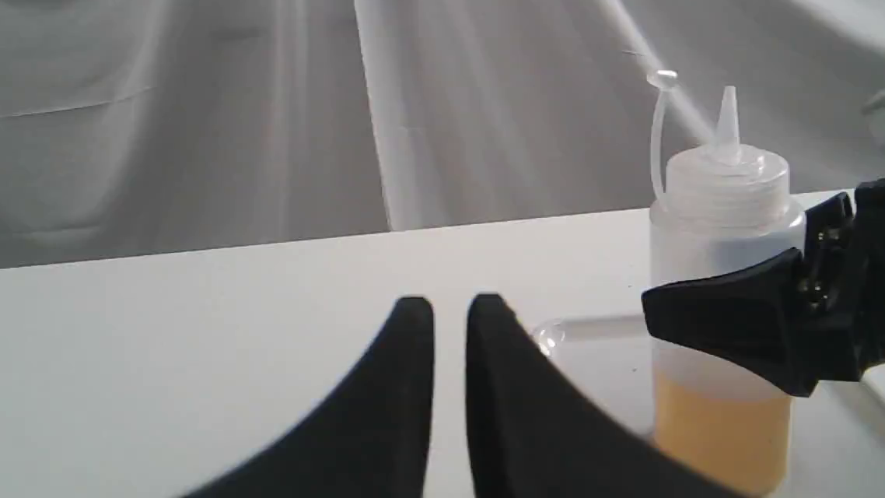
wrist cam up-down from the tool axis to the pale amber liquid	Down 0.166 m
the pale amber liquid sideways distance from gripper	Right 0.138 m
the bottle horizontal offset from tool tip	Right 0.127 m
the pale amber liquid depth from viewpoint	0.344 m
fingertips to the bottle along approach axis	0.182 m
